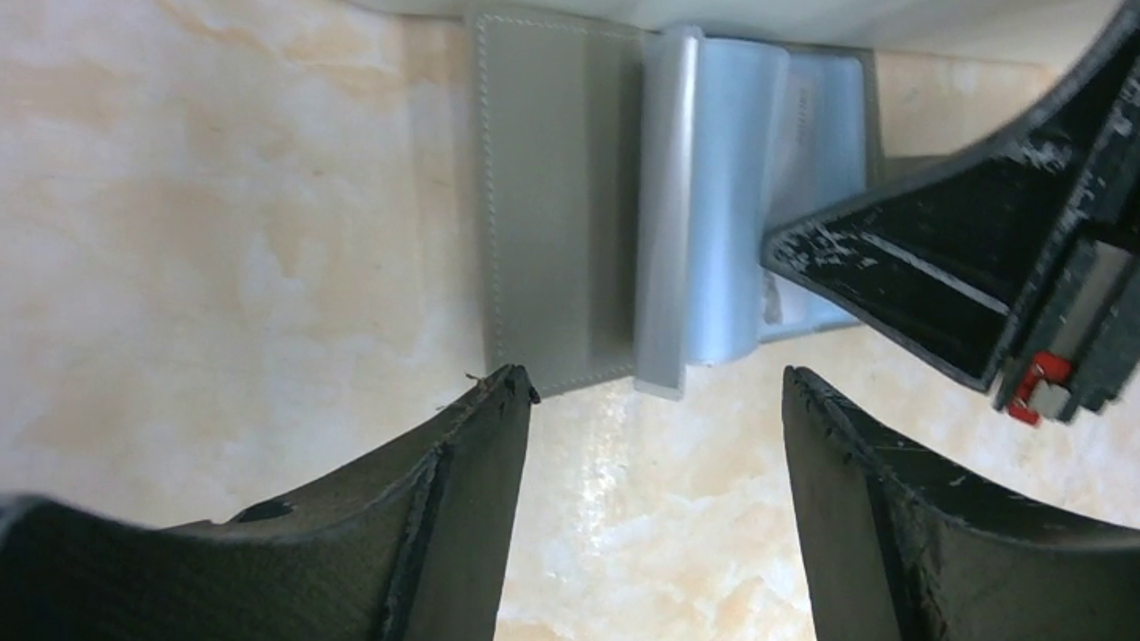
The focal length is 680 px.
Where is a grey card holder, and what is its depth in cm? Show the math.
Location: (556, 78)
Edge pixels: (544, 393), (556, 15)
Size in pixels = √((556 − 544)² + (393 − 15)²) = 378 px
Real size ≈ 10.5 cm
Depth = focal length × real size ÷ size in pixels = 680 × 10.5 ÷ 378 = 18.9 cm
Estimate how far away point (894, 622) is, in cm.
8.0
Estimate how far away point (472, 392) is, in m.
0.13
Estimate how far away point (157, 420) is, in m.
0.17
